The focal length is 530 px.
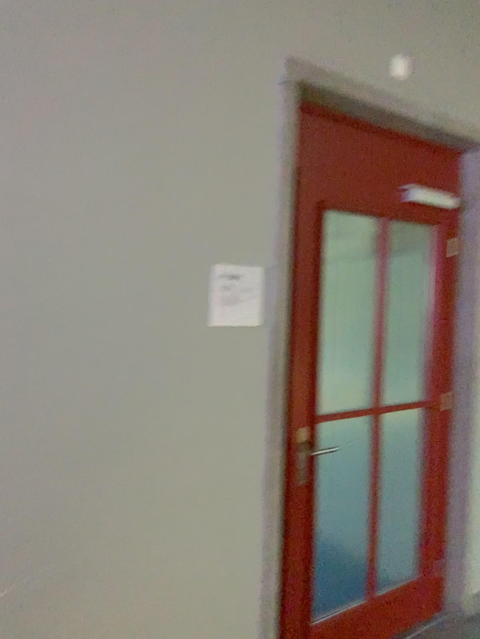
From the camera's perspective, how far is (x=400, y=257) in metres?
2.97

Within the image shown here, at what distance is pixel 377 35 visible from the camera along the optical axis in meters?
2.22

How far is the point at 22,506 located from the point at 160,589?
1.83ft

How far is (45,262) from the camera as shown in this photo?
1.45 meters

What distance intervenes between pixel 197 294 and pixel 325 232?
122 centimetres

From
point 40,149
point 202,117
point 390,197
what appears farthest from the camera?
point 390,197

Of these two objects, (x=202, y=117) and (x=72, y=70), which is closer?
(x=72, y=70)

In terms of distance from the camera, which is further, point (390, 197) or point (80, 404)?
point (390, 197)

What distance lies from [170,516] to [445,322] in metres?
1.85

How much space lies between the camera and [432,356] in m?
2.85

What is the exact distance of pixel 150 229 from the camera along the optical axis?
164cm

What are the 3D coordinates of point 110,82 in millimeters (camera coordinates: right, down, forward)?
(-374, -668, 1540)

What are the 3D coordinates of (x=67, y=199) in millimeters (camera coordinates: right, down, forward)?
(-479, -316, 1483)

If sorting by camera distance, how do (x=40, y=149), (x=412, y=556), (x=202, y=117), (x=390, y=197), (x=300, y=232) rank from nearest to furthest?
(x=40, y=149), (x=202, y=117), (x=300, y=232), (x=390, y=197), (x=412, y=556)

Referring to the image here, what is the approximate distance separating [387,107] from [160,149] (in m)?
1.09

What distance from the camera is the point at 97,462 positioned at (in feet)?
5.13

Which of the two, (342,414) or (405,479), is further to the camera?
(405,479)

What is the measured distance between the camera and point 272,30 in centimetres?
188

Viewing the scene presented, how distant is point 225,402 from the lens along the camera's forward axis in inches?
71.9

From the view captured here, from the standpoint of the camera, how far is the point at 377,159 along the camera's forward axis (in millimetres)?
2346

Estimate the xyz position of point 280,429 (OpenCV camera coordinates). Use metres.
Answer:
(0.16, 0.44, 2.02)

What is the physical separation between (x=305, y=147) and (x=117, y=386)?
118 cm

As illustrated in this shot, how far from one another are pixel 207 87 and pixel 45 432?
46.6 inches
